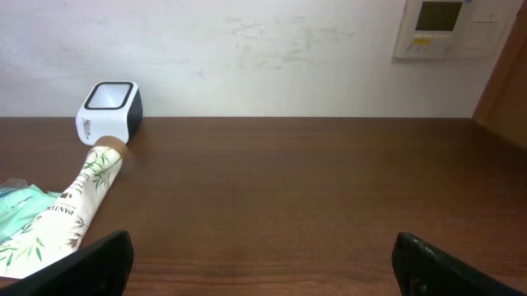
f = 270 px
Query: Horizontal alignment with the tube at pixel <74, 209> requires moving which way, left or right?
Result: left
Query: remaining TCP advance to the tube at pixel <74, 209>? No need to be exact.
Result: 171 mm
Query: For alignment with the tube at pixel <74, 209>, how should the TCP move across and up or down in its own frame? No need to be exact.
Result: left 213 mm, down 118 mm
